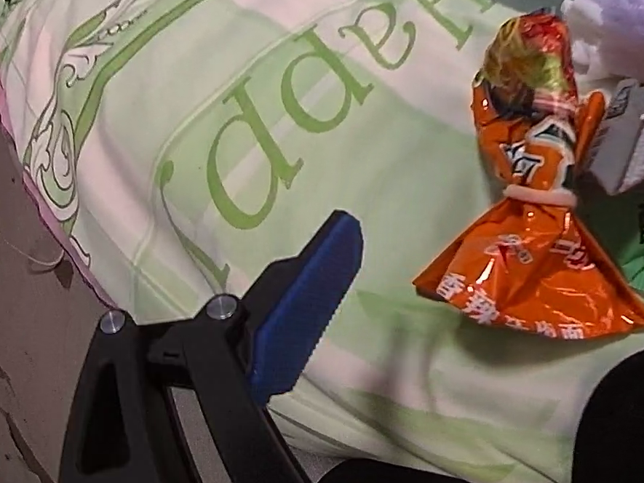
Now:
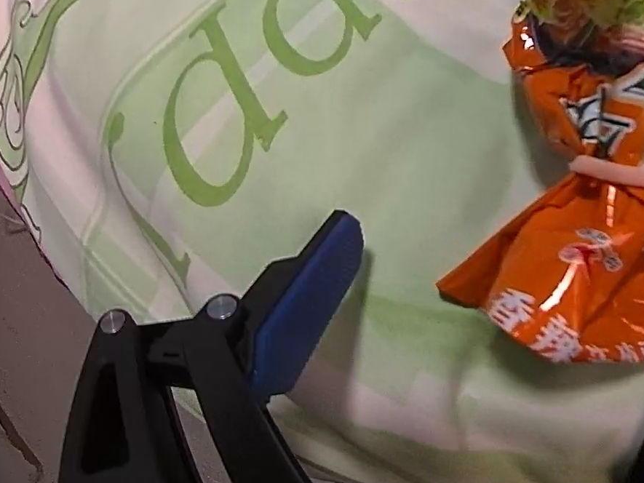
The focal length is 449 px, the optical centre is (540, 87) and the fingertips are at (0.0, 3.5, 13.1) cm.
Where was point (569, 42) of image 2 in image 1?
[512, 101]
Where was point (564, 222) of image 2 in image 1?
[497, 231]
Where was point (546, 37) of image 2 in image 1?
[497, 97]
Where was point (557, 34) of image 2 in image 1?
[504, 95]
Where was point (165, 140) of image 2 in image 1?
[209, 180]
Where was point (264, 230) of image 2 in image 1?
[284, 247]
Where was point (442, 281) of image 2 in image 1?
[417, 279]
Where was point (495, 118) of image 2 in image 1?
[462, 160]
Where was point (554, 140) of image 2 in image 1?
[496, 174]
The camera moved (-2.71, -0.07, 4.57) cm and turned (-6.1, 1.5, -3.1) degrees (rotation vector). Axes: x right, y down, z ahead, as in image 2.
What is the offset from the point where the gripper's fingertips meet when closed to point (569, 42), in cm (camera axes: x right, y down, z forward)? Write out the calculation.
In image 1: (512, 101)
Lens distortion: small
Without the rotation = (512, 101) rotated by (6.1, -1.5, 3.1) degrees = (501, 51)
Disparity in x = 501 - 569 = -68 px
Pixels from centre = 501 - 540 = -39 px
Depth = (focal length * move right - pixels from centre * move ahead) / disparity = (449 * (-2.71) - (-39) * 4.57) / (-68) = (-1216.79 - (-178.23)) / (-68) = -1038.56 / (-68) = 15.3 cm
Right of the camera = (x - centre x) * depth / focal length = (569 - 540) * 15.3 / 449 = 1.0 cm
Down from the camera = (y - centre y) * depth / focal length = (42 - 87) * 15.3 / 449 = -1.5 cm
From the fingertips = (right, down, depth) - fingertips = (1.0, -1.5, 15.3) - (0.0, 3.5, 13.1) = (1.0, -5.0, 2.2) cm
If I closed now, would that point be between the fingertips? no
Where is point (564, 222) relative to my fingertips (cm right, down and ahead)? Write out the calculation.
In image 1: (497, 231)
Lens distortion: small
Without the rotation = (497, 231) rotated by (6.1, -1.5, 3.1) degrees = (480, 177)
Disparity in x = 480 - 564 = -84 px
Pixels from centre = 480 - 540 = -60 px
Depth = (focal length * move right - pixels from centre * move ahead) / disparity = (449 * (-2.71) - (-60) * 4.57) / (-84) = (-1216.79 - (-274.2)) / (-84) = -942.59 / (-84) = 11.2 cm
Right of the camera = (x - centre x) * depth / focal length = (564 - 540) * 11.2 / 449 = 0.6 cm
Down from the camera = (y - centre y) * depth / focal length = (222 - 87) * 11.2 / 449 = 3.4 cm
From the fingertips = (right, down, depth) - fingertips = (0.6, 3.4, 11.2) - (0.0, 3.5, 13.1) = (0.6, -0.1, -1.9) cm
If I closed now, would that point be between the fingertips? yes
